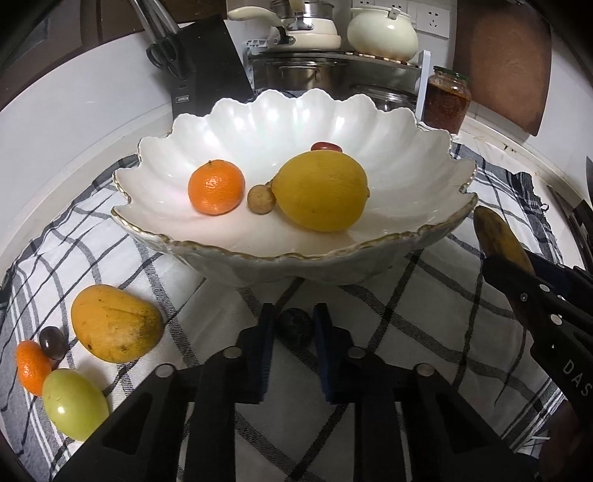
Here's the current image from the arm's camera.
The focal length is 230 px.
**Question:** Tell me the distance between the tangerine at (216, 187) and the checked cloth at (426, 307).
**Answer:** approx 17.0 centimetres

**Question:** Can you estimate how far the small dark round fruit at (295, 328) is from the mango at (116, 329)?
**Answer:** ~10.2 centimetres

**Question:** What's the 3D distance pixel (270, 343) to the white scalloped bowl at (389, 122)?
**Answer:** Around 25.5 centimetres, point to point.

**Question:** depth of the small tan fruit at (260, 199)
**Answer:** It's roughly 16.4 centimetres from the lens.

